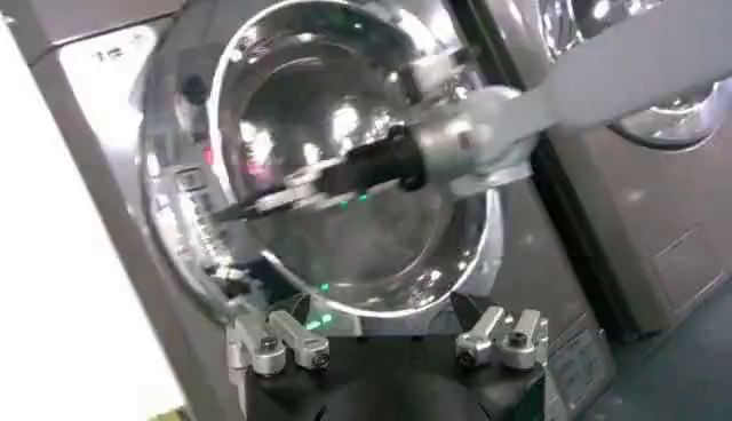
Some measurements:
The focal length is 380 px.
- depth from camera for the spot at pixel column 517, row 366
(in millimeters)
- 126 mm.
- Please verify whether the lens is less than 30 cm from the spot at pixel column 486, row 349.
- yes
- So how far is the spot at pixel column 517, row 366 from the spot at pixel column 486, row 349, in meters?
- Roughly 0.011 m in a straight line.
